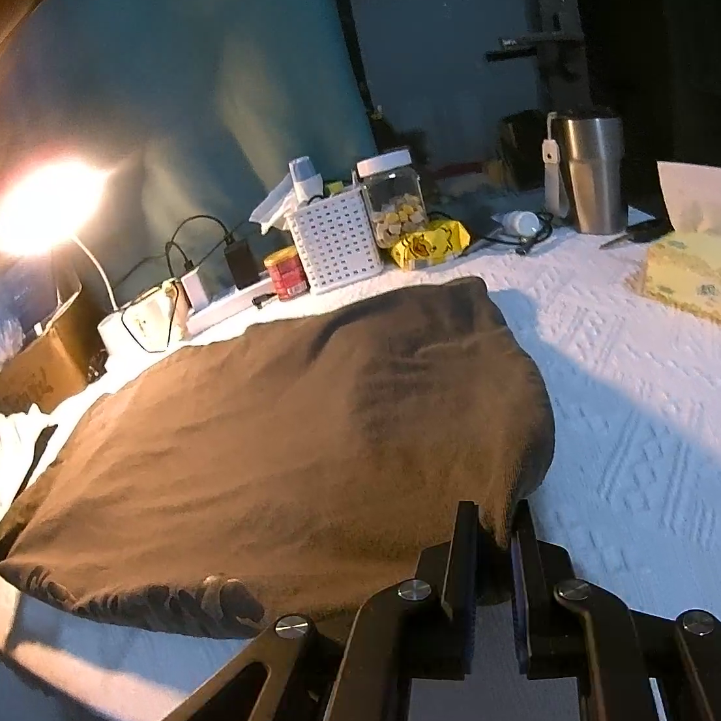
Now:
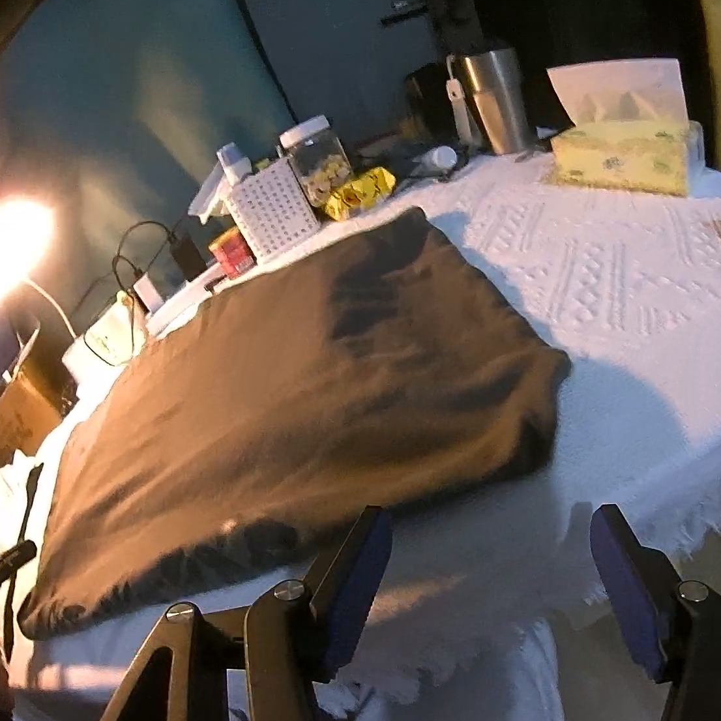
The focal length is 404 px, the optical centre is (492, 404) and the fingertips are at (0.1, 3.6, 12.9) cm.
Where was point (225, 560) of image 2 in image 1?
[202, 613]
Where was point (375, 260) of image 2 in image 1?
[426, 332]
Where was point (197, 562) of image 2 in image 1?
[179, 604]
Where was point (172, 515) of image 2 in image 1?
[172, 544]
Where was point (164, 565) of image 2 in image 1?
[151, 595]
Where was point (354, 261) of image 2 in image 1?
[405, 327]
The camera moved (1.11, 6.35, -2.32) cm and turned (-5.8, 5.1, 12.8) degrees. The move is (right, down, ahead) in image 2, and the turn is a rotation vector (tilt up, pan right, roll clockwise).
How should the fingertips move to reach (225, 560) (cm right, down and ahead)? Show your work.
Same point in image 1: (202, 613)
Lens distortion: too large to triangulate
Depth by eye ≈ 14.5 cm
Right of the camera ≈ -12.2 cm
Down from the camera ≈ 7.2 cm
From the fingertips = (right, down, depth) - fingertips = (-12.2, 7.2, 14.5) - (0.1, 3.6, 12.9) = (-12.3, 3.6, 1.6) cm
If I closed now, would that point be between the fingertips? no
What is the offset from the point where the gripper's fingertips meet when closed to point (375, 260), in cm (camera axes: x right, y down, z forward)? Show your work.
Same point in image 1: (426, 332)
Lens distortion: too large to triangulate
Depth by eye ≈ 29.2 cm
Right of the camera ≈ -9.1 cm
Down from the camera ≈ -11.2 cm
From the fingertips = (right, down, depth) - fingertips = (-9.1, -11.2, 29.2) - (0.1, 3.6, 12.9) = (-9.2, -14.8, 16.3) cm
If I closed now, would that point be between the fingertips? no
